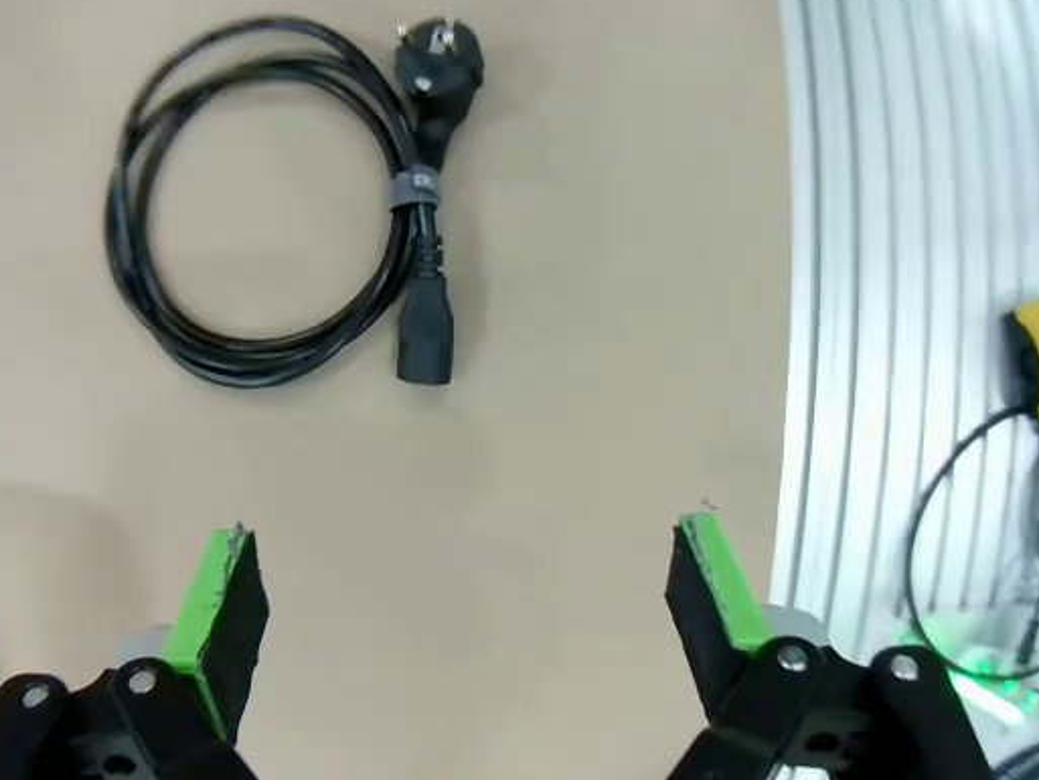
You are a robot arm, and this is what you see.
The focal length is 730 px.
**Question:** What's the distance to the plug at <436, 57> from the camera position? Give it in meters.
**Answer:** Roughly 0.279 meters from the viewpoint.

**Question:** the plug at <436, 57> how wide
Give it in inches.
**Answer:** About 1.1 inches across.

